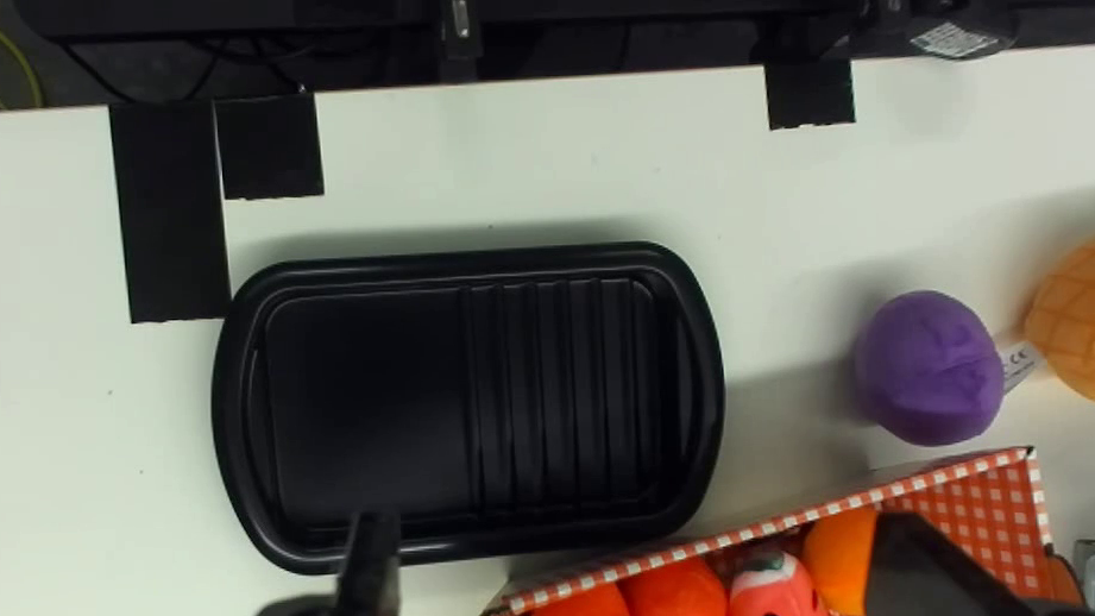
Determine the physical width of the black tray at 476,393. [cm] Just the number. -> 15.6
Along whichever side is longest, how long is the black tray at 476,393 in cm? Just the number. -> 26.0
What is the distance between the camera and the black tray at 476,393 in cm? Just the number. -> 46.5
